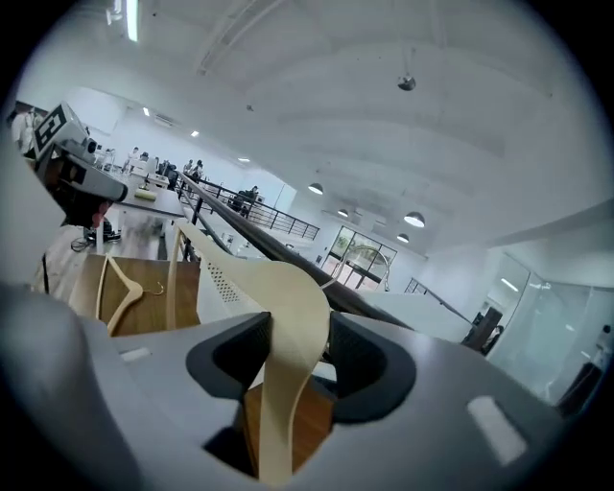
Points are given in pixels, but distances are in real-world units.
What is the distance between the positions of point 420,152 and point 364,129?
1.37 metres

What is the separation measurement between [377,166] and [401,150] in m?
1.05

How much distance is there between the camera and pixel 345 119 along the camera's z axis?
103.72 inches

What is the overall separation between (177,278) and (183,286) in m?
0.06

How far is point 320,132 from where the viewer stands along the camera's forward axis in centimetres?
349.9

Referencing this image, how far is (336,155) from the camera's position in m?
4.22

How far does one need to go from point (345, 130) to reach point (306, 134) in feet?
4.46

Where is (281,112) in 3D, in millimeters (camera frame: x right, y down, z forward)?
(-565, -3579, 3197)

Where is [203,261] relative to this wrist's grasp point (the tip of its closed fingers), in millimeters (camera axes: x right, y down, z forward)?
(-263, -1, 248)

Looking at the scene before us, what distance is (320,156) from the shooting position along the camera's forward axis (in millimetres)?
4618

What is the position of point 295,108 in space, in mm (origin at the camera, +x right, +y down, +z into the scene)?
(-155, -3379, 2903)

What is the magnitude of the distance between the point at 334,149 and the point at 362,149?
0.92 metres

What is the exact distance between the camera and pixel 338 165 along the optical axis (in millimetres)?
4691

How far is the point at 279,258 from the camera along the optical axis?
55.4cm

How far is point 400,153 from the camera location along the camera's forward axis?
275.5 centimetres

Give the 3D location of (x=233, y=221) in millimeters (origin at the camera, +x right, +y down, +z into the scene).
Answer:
(-388, -121, 773)

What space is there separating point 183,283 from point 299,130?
4.88 m

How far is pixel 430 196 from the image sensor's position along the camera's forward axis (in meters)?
3.31

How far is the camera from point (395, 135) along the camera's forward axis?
2346 mm
